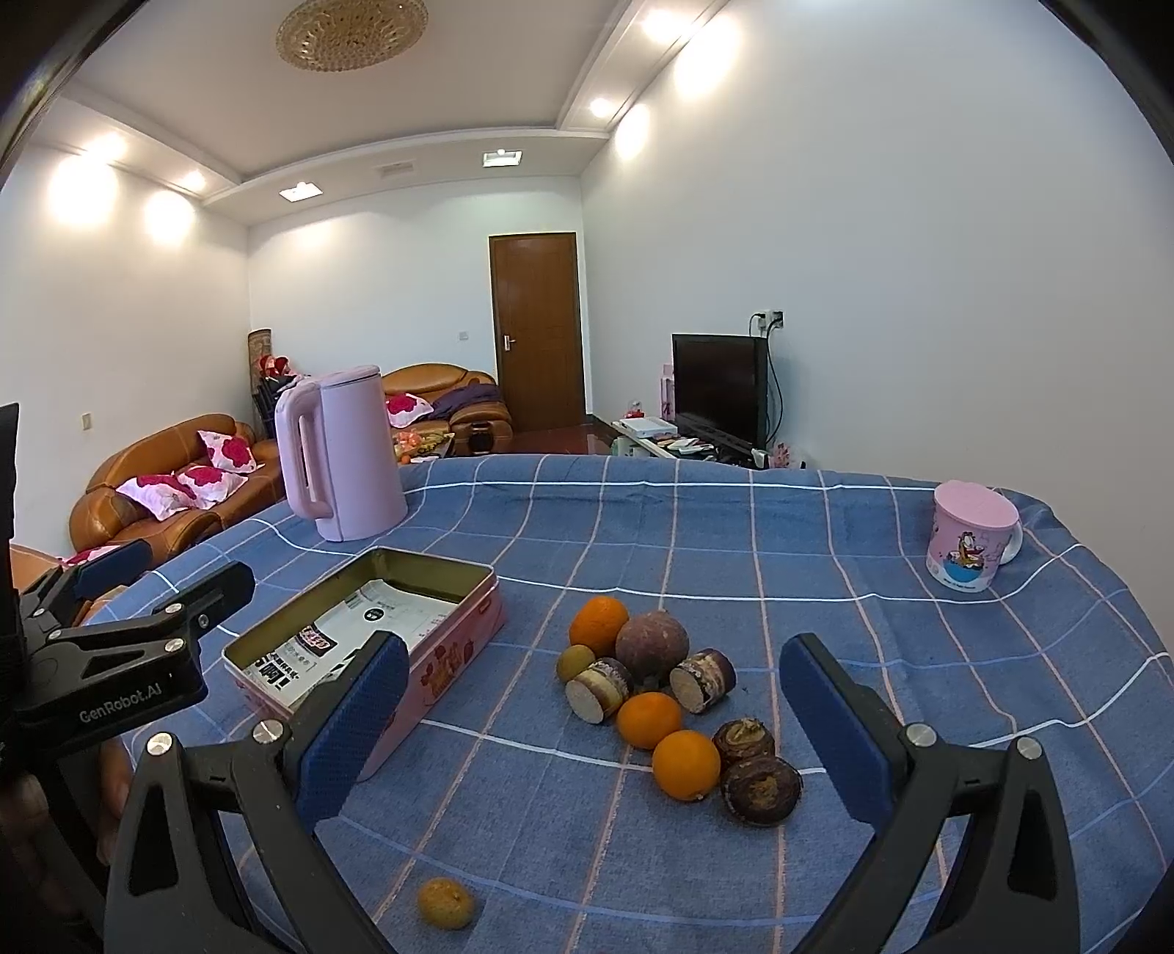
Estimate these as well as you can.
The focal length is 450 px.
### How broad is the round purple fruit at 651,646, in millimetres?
46 mm.

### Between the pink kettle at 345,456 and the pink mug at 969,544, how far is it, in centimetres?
69.2 cm.

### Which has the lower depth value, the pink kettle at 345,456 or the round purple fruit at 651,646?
The round purple fruit.

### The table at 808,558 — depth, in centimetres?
42.5 cm.

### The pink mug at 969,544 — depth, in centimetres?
31.4 cm.

